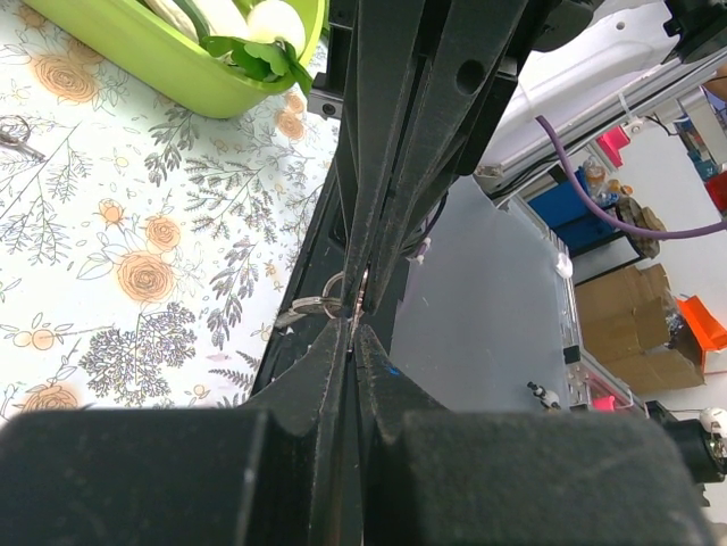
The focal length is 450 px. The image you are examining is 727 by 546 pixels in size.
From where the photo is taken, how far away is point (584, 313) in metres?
2.187

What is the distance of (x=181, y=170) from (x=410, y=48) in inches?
11.90

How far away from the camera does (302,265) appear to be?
17.07 inches

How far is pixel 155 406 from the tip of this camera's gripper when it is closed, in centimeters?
20.6

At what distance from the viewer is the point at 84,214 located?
0.312m

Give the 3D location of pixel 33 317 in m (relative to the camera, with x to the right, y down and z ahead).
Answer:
(-0.195, 0.025, 0.267)

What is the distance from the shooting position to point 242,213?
408 mm

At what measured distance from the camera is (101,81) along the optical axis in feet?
1.191

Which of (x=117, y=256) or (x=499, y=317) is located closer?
(x=117, y=256)

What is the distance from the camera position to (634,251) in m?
2.305

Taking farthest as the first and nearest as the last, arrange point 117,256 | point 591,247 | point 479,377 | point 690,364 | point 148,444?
1. point 591,247
2. point 690,364
3. point 479,377
4. point 117,256
5. point 148,444

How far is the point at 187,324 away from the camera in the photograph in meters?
0.331

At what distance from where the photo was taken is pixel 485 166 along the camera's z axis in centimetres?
77.5

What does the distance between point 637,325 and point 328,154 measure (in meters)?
1.901

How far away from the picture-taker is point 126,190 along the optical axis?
341mm

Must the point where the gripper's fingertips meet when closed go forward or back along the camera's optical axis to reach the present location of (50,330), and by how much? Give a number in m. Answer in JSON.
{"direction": "forward", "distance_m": 0.122}

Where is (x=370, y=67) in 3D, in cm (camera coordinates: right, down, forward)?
(0.5, -6.3, 13.3)

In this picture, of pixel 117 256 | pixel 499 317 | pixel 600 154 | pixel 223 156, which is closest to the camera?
pixel 117 256

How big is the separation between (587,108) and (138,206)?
0.595 m

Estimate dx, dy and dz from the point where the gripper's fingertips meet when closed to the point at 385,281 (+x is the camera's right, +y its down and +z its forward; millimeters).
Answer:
(12, -17, 0)

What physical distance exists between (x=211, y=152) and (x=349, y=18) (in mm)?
293

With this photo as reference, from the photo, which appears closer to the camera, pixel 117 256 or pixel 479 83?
pixel 479 83

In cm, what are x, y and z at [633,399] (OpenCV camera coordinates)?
(52.2, 22.9, 82.5)

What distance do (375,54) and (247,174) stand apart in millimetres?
321

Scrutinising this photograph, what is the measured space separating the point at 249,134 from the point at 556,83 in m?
0.297

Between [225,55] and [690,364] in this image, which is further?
[690,364]

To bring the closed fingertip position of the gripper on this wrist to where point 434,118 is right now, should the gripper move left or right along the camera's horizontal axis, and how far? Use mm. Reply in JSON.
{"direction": "right", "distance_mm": 26}
